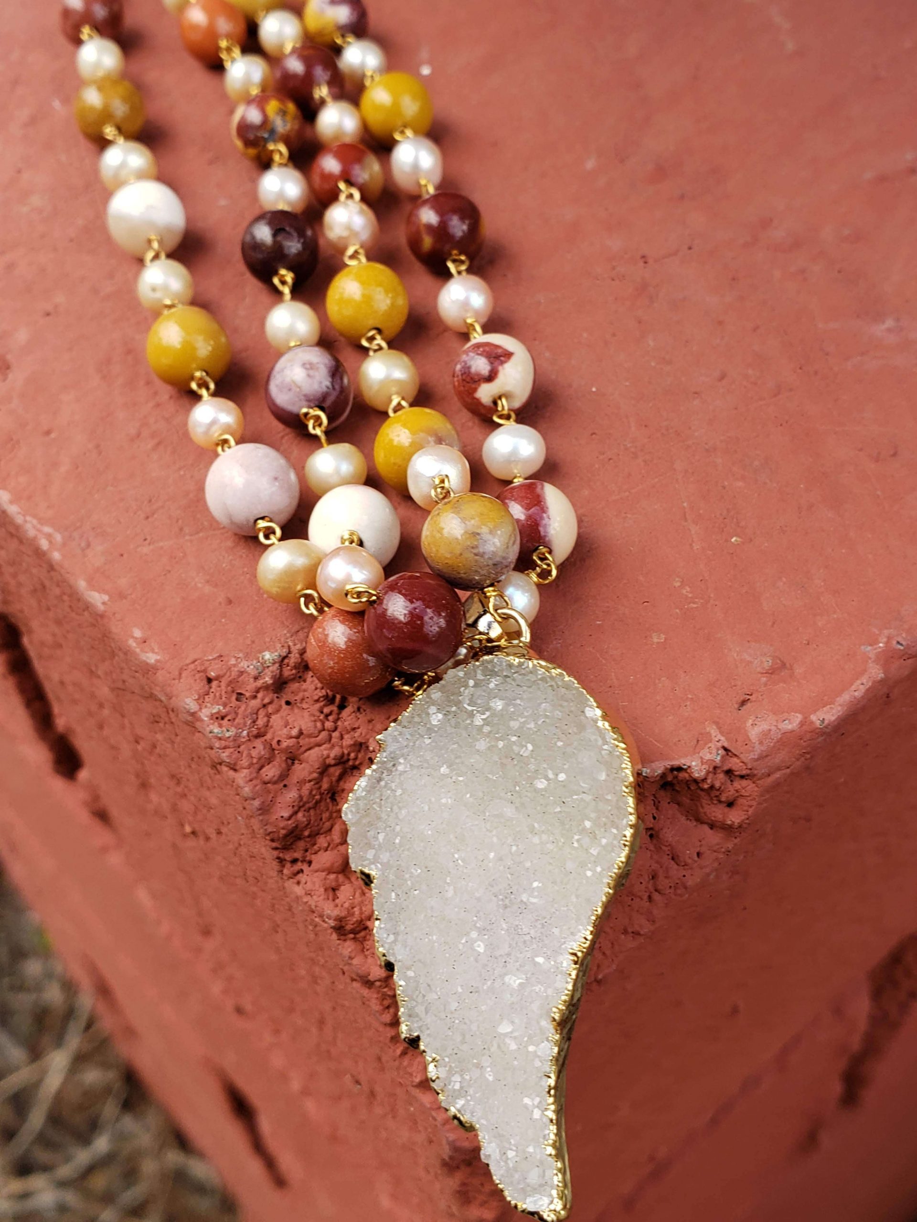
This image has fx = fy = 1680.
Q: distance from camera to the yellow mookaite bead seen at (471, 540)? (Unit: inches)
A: 6.8 in
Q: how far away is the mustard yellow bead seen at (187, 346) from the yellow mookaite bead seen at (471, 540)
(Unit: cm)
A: 4.6 cm
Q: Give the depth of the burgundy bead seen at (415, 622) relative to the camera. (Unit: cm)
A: 16.9 cm
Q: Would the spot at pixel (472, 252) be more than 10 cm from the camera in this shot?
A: yes
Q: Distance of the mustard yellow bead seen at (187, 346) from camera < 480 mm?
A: yes
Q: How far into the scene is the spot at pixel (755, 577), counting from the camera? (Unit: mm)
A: 182 mm
